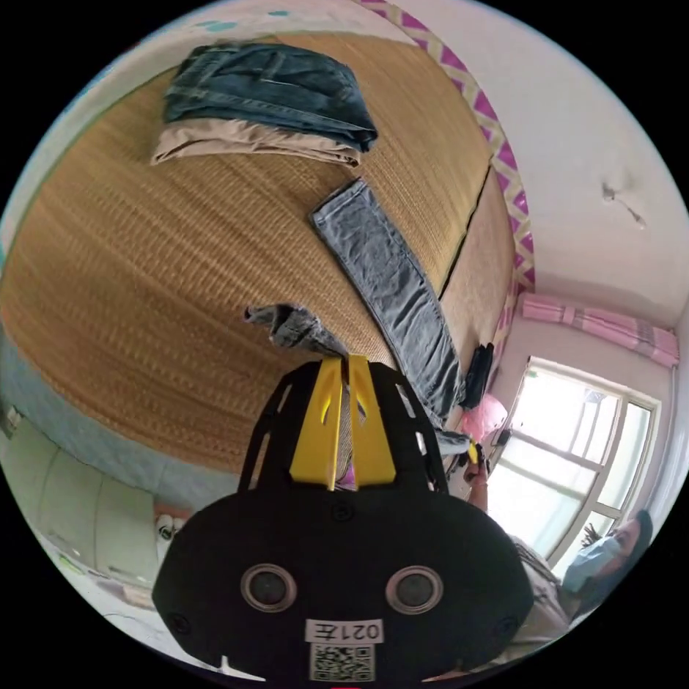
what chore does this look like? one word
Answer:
Folding
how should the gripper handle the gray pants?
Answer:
Pinch the fabric firmly by an edge and move it slowly so it doesn't bunch up.
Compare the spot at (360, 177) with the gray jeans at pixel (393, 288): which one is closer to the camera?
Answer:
Measured from the camera, the closer of the spot at (360, 177) and the gray jeans at pixel (393, 288) is the spot at (360, 177).
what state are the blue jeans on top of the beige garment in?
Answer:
folded and stacked
